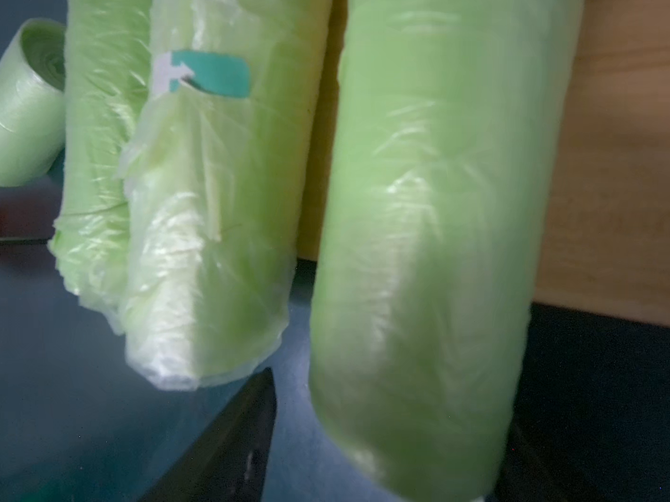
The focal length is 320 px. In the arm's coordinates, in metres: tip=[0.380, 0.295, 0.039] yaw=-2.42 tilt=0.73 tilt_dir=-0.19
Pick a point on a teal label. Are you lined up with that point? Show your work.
Teal label: at (221, 75)
Where the gripper would land if lowered straight down: (400, 377)
Gap right in the image ~ -0.028 m
Gap up in the image ~ 0.083 m
Image right, in the arm's axes = (cos(yaw), sin(yaw)) = (cos(-2.42), sin(-2.42)) = (-0.751, -0.661)
Image up, in the arm's axes = (-sin(yaw), cos(yaw)) = (0.661, -0.751)
Move = gap right * image right + gap up * image up = -0.028 * (-0.751, -0.661) + 0.083 * (0.661, -0.751) = (0.076, -0.044) m
Goal = tip + move = (0.380, 0.295) + (0.076, -0.044) = (0.456, 0.251) m
Length of the move = sqrt(0.076**2 + (-0.044)**2) = 0.088 m
Lined up (within 0.02 m)? 0.088 >= 0.02, so no
